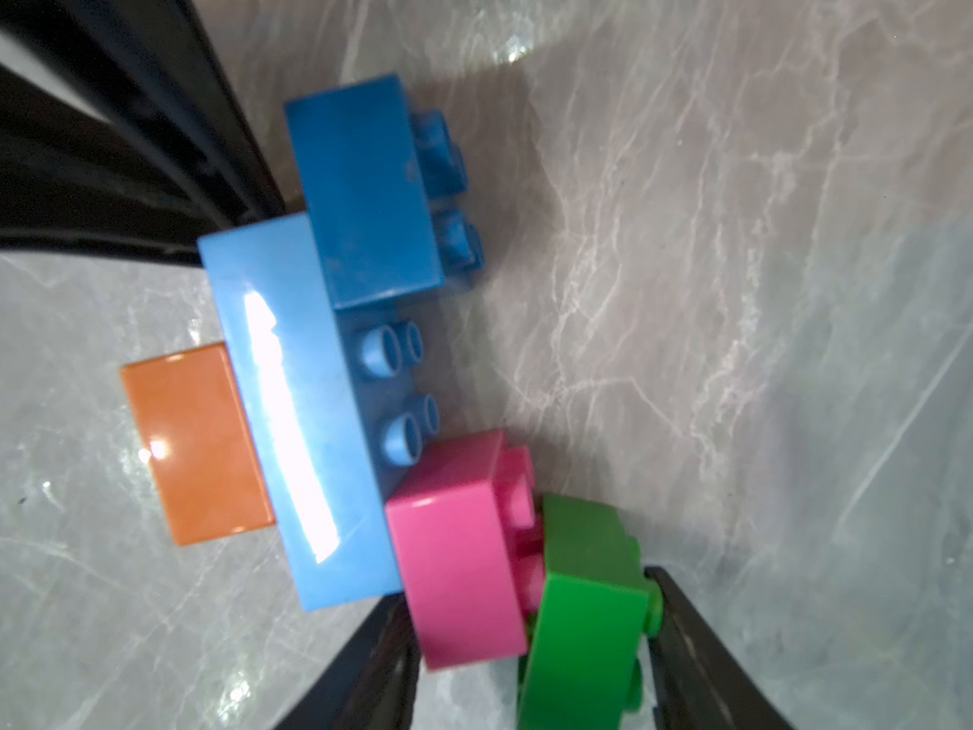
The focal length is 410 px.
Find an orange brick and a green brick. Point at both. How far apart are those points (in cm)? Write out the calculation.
Orange brick: at (196, 490), depth ≈ 7.1 cm
Green brick: at (601, 601), depth ≈ 7.3 cm
Offset in the image plane ≈ 7.4 cm
Depth offset = 7.3 - 7.1 = 0.2 cm
Straight-line distance = sqrt(offset in the image plane^2 + depth offset^2) = sqrt(7.4^2 + 0.2^2) = 7.4 cm
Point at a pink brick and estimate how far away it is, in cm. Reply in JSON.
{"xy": [463, 521], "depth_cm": 7.2}
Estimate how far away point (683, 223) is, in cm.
9.7
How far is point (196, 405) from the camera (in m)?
0.070
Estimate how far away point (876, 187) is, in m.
0.097
